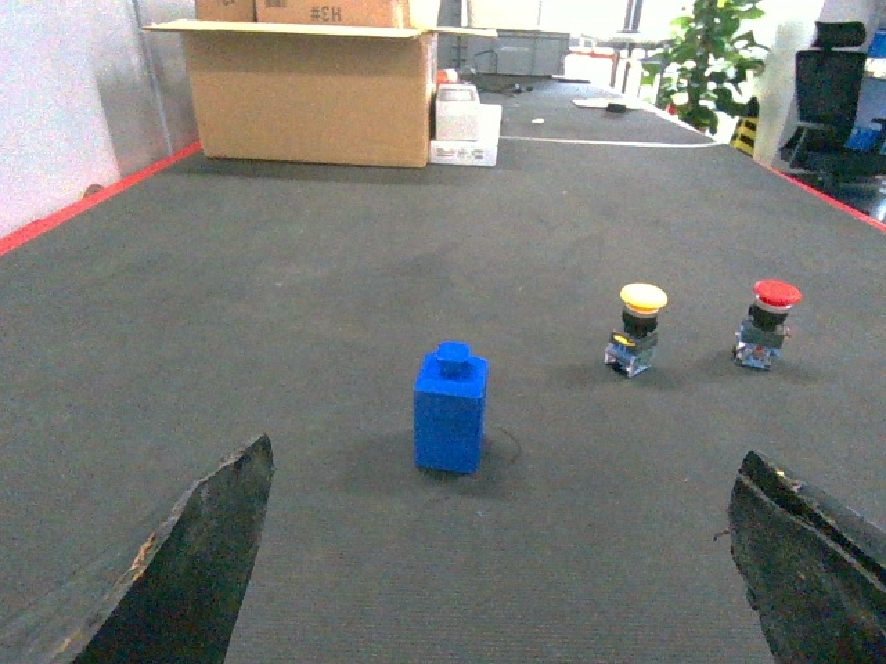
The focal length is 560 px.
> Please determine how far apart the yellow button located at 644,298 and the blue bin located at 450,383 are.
Approximately 8.0 in
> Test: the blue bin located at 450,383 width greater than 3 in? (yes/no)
No
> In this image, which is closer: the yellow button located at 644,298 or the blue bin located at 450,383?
The blue bin
